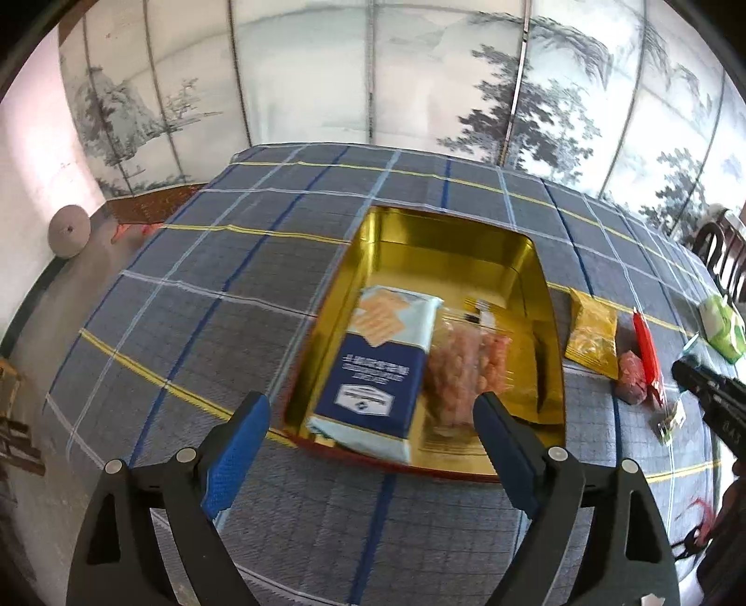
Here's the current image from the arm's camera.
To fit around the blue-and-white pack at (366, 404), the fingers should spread 5.3 cm.
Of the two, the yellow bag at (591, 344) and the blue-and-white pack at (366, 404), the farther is the yellow bag.
